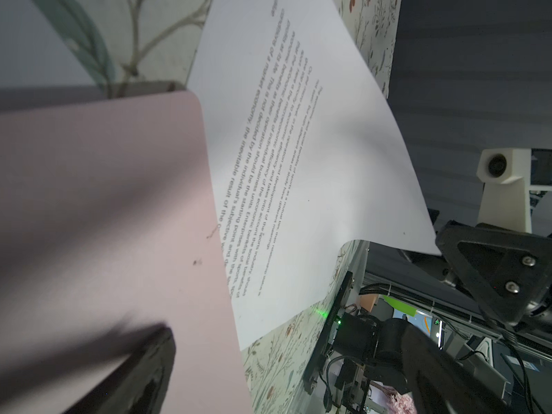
Operator: L/R offset to the pink folder seen at (81, 215) from the tips, in mm? Return JSON. Use signs: + is left.
Robot: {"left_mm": 54}
Operator: Which way, up or down in its own camera frame, should the end effector shift to point directly at the pink folder seen at (81, 215)? Return JSON.
Robot: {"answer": "up"}
